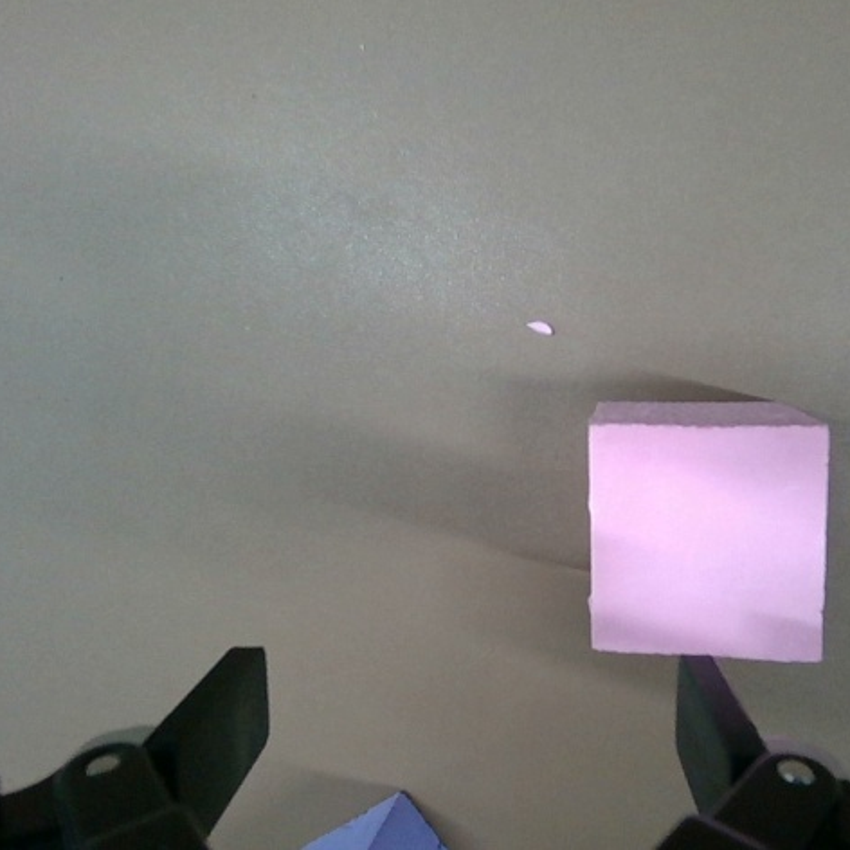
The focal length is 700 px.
Query: When a scanner sweeps this picture from top to bottom, does it reach the pink block at pixel (710, 490) earlier than the light blue block at pixel (393, 823)?
Result: yes
Query: A laser rangefinder at the camera fires one pulse that strikes both the pink block at pixel (710, 490) and the light blue block at pixel (393, 823). Does the reflection off the pink block at pixel (710, 490) come back later?
Result: no
Query: If the camera fired its flash, would the light blue block at pixel (393, 823) catch less of that light than the pink block at pixel (710, 490)?
Result: yes
Query: If a robot asked for the rightmost of the light blue block at pixel (393, 823) and the pink block at pixel (710, 490) picked the light blue block at pixel (393, 823), did it make a mistake?
Result: yes
Query: If the pink block at pixel (710, 490) were shoved to the right across the picture, would it head toward the middle or the edge?
Result: the edge
